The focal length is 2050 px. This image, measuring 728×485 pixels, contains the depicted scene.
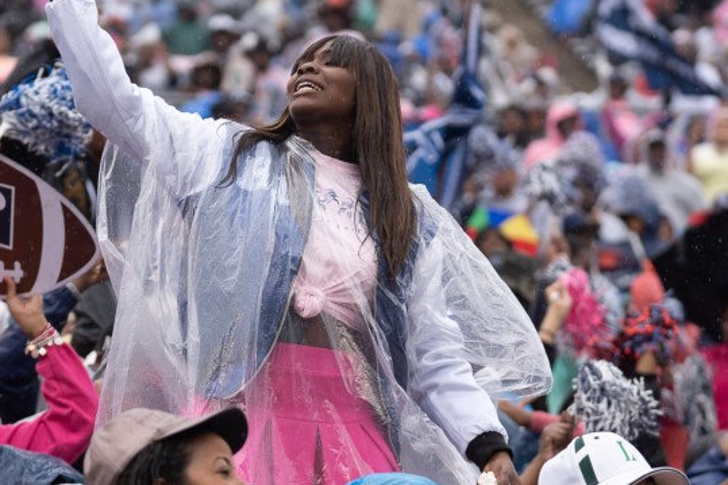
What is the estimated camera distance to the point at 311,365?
5061 millimetres

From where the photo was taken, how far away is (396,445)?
5228 mm

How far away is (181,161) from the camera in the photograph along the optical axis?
5110 mm

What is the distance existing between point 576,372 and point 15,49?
13003 millimetres

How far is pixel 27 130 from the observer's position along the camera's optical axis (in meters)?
7.40

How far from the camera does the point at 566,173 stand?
12995mm

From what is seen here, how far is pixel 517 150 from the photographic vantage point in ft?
54.7

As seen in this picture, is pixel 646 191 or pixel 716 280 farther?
pixel 646 191

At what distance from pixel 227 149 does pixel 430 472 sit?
98 cm

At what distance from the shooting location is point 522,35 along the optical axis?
27958 mm

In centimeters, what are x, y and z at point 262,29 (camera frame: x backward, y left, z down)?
(-2362, 117, -247)

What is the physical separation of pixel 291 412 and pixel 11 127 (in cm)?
275

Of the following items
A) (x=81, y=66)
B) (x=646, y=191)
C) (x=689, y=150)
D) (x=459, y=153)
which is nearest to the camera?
(x=81, y=66)

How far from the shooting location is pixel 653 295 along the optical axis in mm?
10640

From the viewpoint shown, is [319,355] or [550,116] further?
[550,116]

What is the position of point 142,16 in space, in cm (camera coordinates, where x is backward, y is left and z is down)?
(-2342, 254, -259)

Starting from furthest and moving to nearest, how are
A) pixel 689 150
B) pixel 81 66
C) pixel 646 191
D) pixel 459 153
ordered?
pixel 689 150, pixel 646 191, pixel 459 153, pixel 81 66

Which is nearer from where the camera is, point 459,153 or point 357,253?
point 357,253

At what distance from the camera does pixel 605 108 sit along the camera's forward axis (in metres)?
18.7

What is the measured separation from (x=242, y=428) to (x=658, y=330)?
13.3ft

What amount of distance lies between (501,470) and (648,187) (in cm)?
979

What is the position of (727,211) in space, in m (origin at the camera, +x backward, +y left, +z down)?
(-10.32, -1.82, -0.16)

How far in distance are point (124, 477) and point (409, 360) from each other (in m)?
1.22
